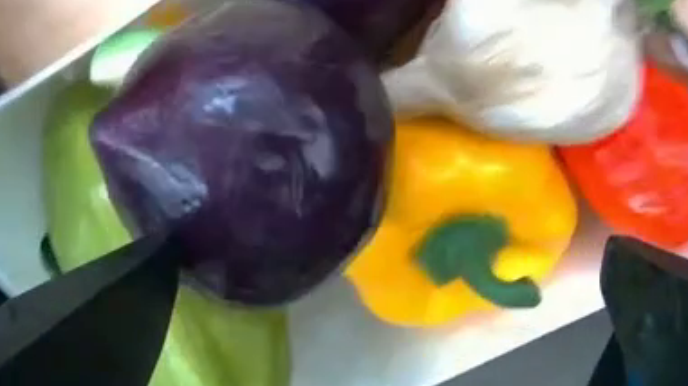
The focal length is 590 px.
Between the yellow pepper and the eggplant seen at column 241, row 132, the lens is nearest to the eggplant.
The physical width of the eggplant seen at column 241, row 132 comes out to 5 centimeters.
